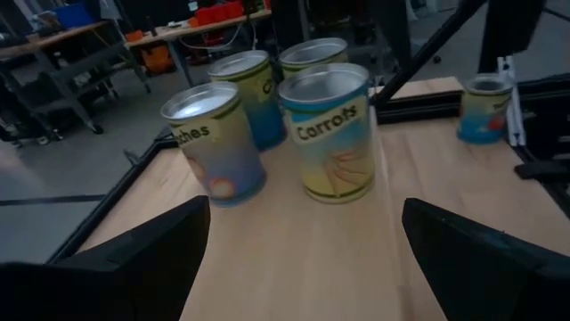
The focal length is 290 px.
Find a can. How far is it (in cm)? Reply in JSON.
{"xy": [323, 94], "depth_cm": 21.5}
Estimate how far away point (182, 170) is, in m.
0.634
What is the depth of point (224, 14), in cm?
295.9
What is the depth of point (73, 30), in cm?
336.4
